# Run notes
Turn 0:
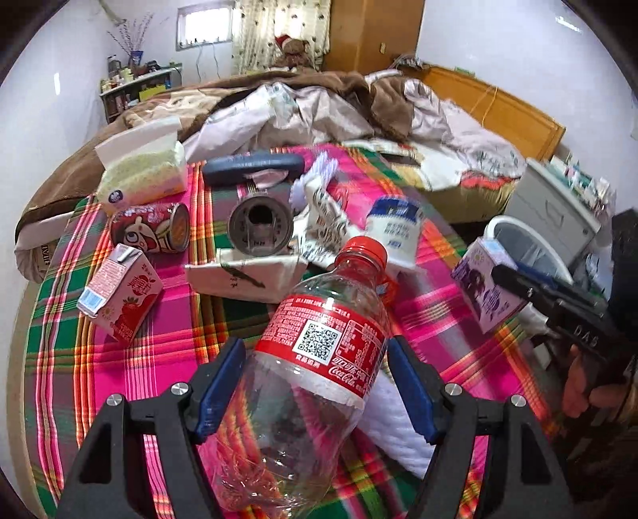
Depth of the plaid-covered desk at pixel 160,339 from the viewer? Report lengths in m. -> 0.174
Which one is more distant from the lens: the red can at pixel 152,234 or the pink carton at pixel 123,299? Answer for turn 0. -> red can
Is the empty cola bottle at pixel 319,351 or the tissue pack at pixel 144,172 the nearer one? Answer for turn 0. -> empty cola bottle
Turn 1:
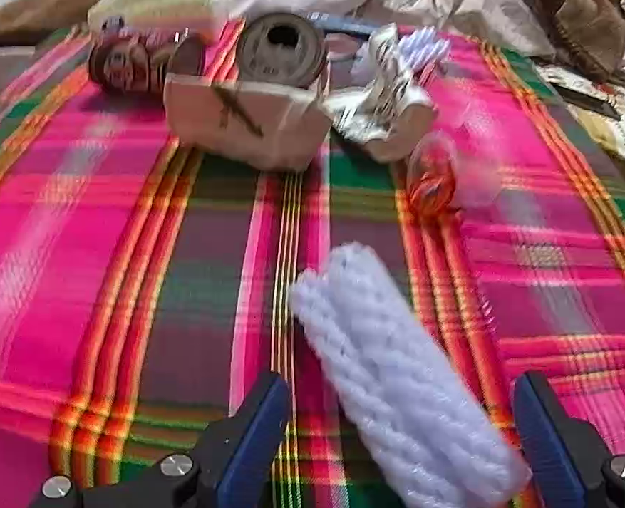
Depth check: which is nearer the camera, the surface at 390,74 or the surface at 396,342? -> surface at 396,342
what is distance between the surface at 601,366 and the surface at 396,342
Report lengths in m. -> 0.107
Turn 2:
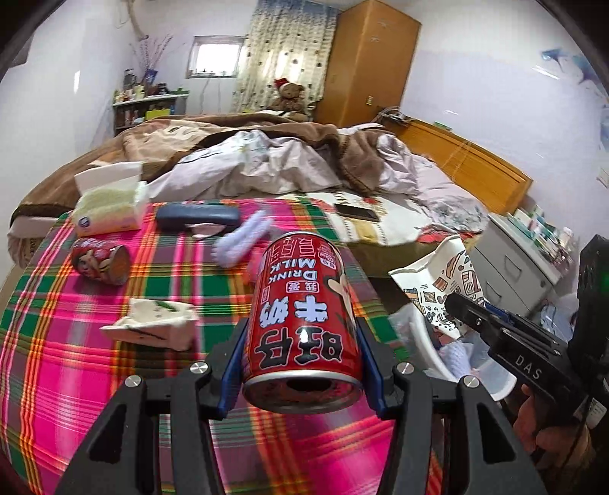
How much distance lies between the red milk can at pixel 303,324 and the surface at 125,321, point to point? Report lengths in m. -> 0.197
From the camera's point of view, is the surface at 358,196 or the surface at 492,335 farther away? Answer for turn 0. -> surface at 358,196
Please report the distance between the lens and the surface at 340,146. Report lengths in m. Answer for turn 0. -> 0.426
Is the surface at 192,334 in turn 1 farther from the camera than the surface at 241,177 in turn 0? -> no
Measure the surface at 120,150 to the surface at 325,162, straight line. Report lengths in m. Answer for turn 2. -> 0.822
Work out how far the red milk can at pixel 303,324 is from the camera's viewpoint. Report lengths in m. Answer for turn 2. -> 0.082
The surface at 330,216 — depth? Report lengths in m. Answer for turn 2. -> 0.697
